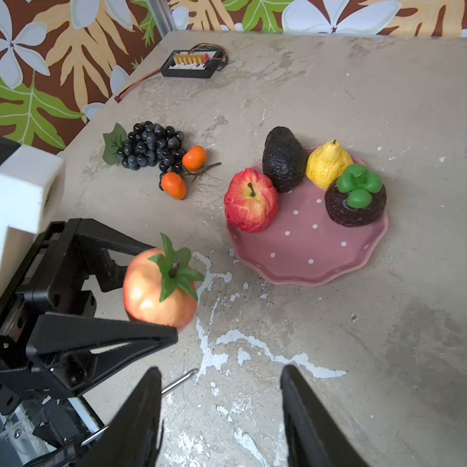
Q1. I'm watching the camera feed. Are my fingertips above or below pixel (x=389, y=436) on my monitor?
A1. above

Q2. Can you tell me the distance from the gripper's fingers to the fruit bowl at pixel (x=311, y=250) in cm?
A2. 25.7 centimeters

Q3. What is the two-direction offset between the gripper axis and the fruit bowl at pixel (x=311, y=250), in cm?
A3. right: 11.7 centimeters, down: 7.6 centimeters

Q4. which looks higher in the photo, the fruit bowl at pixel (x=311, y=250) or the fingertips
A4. the fruit bowl at pixel (x=311, y=250)

